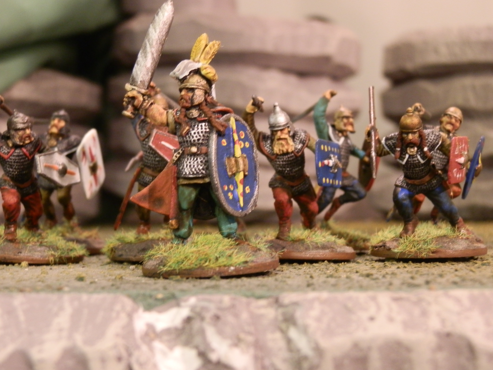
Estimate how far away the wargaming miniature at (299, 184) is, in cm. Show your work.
Edge pixels: (258, 97), (316, 259)
True size ≈ 3.7 cm
Size in pixels = sqrt((316 - 258)^2 + (259 - 97)^2) = 172 px
Focal length ≈ 1010 px
Distance = focal length * true size / size in pixels = 1010 * 3.7 / 172 = 21.7 cm
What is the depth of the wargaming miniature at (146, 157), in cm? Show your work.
Edge pixels: (160, 90), (137, 233)
True size ≈ 3.2 cm
Size in pixels = sqrt((160 - 137)^2 + (233 - 90)^2) = 145 px
Distance = focal length * true size / size in pixels = 1010 * 3.2 / 145 = 22.3 cm
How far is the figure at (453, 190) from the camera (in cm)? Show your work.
Edge pixels: (462, 113), (431, 218)
True size ≈ 2.7 cm
Size in pixels = sqrt((462 - 431)^2 + (218 - 113)^2) = 109 px
Distance = focal length * true size / size in pixels = 1010 * 2.7 / 109 = 25.0 cm
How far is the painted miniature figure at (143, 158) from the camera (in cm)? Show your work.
Edge pixels: (159, 88), (137, 232)
True size ≈ 3.2 cm
Size in pixels = sqrt((159 - 137)^2 + (232 - 88)^2) = 146 px
Distance = focal length * true size / size in pixels = 1010 * 3.2 / 146 = 22.1 cm
